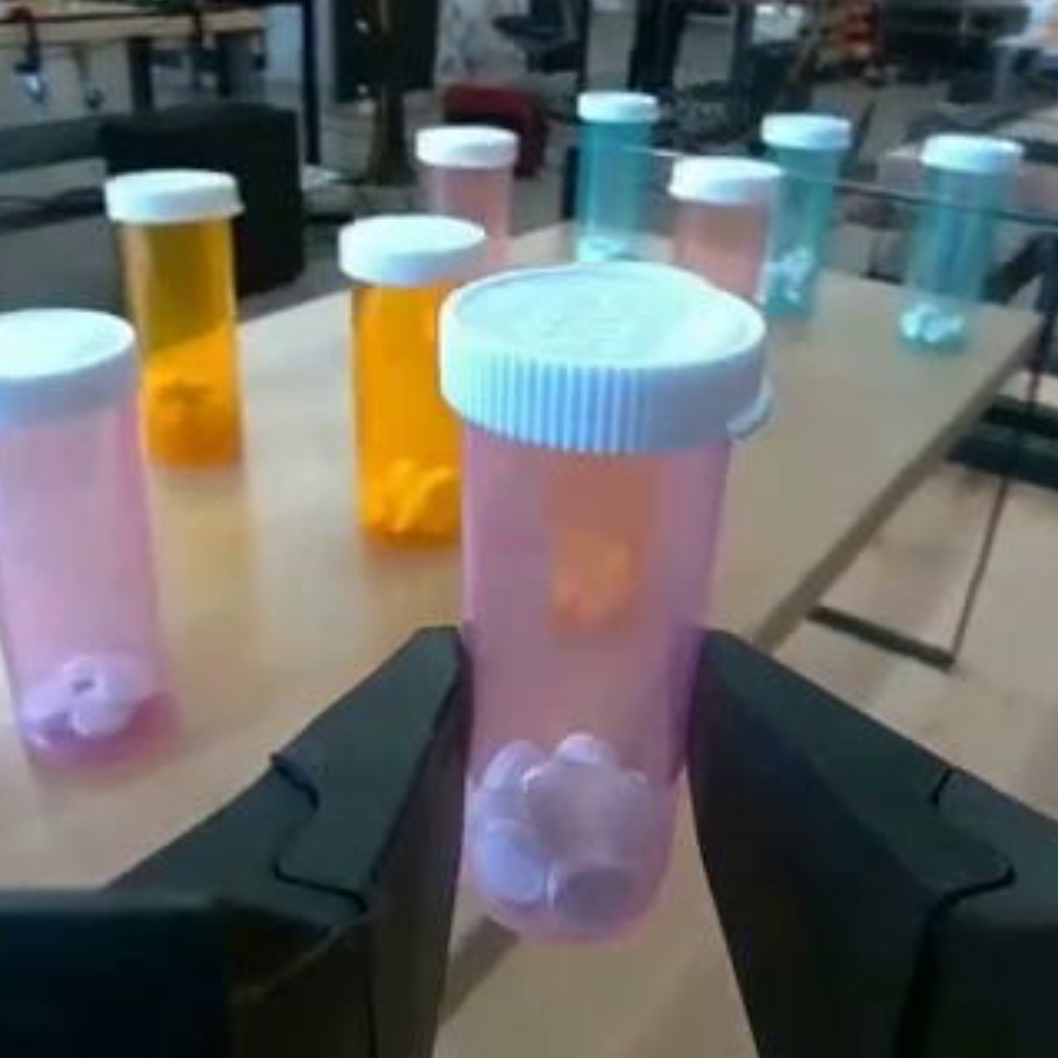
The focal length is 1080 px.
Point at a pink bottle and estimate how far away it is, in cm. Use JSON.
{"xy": [601, 353], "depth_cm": 8.1}
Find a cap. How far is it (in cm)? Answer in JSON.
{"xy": [34, 366], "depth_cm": 13.3}
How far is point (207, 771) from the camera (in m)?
0.159
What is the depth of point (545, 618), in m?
0.094
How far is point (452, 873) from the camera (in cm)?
9.0
